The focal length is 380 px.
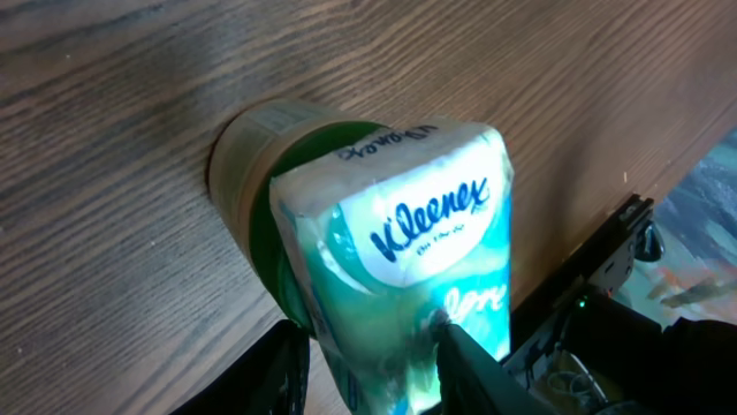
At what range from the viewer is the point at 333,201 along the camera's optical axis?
0.066m

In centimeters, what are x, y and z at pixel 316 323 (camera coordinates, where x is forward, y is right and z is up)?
(8.0, -1.2, -2.5)

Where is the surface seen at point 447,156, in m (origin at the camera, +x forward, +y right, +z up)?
(0.074, 0.015, 0.010)

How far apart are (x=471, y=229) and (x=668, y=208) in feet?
3.376

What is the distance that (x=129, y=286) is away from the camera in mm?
154

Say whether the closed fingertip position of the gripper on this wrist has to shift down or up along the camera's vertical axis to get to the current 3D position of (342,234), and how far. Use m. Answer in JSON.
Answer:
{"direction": "up", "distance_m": 0.029}

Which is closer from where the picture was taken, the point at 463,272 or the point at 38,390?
the point at 463,272

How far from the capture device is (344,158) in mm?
75

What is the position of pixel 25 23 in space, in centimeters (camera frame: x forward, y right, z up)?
(11.1, -10.3, 5.5)

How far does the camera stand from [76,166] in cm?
13.0

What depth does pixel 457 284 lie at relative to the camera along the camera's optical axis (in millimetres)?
85

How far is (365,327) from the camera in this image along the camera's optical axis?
0.248 feet

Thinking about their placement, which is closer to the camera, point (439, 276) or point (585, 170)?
point (439, 276)

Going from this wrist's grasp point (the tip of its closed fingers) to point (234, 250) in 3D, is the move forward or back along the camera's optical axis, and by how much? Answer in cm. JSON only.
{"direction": "forward", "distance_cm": 7.8}

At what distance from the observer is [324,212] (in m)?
0.065

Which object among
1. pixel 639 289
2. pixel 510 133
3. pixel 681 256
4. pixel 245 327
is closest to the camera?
pixel 245 327

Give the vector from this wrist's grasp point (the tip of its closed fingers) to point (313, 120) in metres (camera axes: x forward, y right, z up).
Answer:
(0.022, -0.017, 0.061)

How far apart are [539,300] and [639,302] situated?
1061mm

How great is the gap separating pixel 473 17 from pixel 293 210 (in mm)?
184

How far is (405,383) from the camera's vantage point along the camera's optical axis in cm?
8.8

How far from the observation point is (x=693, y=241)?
86.9 centimetres

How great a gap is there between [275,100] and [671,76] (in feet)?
1.275

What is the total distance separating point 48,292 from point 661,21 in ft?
1.444

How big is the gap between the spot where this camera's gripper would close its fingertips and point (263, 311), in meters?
0.115

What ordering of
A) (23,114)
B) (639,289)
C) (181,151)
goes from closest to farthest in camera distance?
(23,114), (181,151), (639,289)

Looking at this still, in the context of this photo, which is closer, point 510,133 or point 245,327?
point 245,327
